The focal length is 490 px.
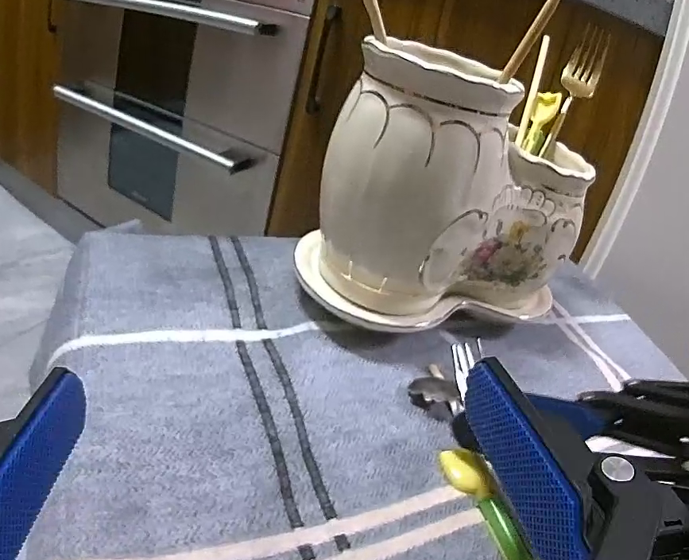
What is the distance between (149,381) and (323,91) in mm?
525

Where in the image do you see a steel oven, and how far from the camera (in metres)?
(166, 91), 0.747 metres

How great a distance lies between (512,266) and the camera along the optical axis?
0.28 metres

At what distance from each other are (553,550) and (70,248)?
3.963 feet

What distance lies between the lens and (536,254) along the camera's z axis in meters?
0.27

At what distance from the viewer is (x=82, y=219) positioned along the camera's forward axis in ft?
3.30

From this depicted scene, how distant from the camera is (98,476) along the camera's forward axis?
0.521 feet

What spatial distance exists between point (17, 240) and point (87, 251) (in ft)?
3.20

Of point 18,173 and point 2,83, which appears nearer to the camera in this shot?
point 2,83

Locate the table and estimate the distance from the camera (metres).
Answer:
(198, 425), 0.197 metres

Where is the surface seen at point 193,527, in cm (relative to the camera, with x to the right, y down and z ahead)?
(-5.2, 9.2, 15.7)

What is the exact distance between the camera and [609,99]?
47.6cm

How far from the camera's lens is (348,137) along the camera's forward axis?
229 millimetres

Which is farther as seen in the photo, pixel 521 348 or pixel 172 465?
pixel 521 348

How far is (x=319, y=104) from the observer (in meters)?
0.64

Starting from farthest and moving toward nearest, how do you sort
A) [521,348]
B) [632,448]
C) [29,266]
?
[29,266] > [521,348] > [632,448]

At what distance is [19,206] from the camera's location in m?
1.11

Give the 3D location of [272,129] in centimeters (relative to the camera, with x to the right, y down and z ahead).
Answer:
(-10.4, -22.1, 69.0)

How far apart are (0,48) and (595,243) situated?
134.6cm
